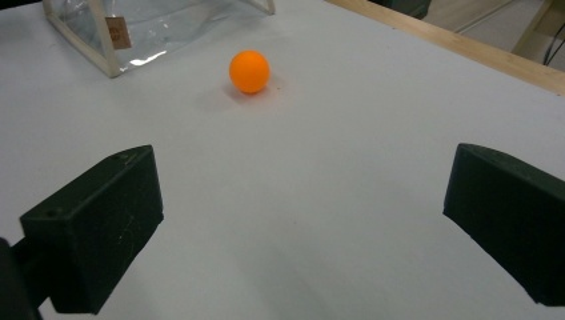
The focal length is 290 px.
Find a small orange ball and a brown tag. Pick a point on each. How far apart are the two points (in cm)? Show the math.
Small orange ball: pixel (249, 71), depth: about 27.2 cm
Brown tag: pixel (117, 31), depth: about 29.4 cm
Offset in the image plane: about 14.6 cm
Depth offset = 29.4 - 27.2 = 2.2 cm
Straight-line distance = sqrt(offset in the image plane^2 + depth offset^2) = sqrt(14.6^2 + 2.2^2) = 14.8 cm
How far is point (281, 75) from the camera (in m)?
0.320
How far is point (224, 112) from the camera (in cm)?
27.6
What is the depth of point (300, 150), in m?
0.244
